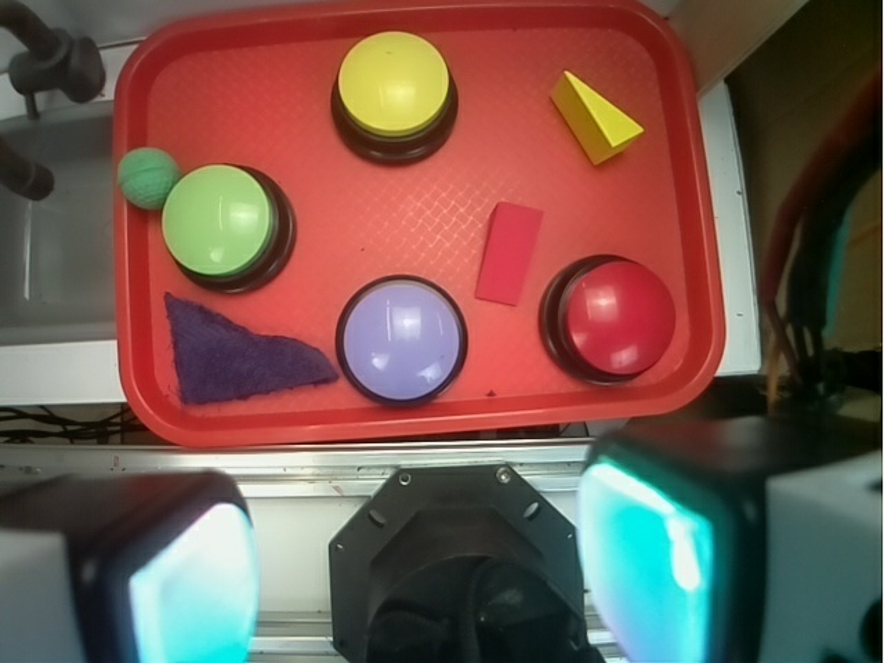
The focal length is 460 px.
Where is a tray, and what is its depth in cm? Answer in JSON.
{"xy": [415, 207], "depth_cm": 32.9}
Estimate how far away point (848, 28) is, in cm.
22.8
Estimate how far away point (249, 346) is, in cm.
31.9
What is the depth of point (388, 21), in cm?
32.8
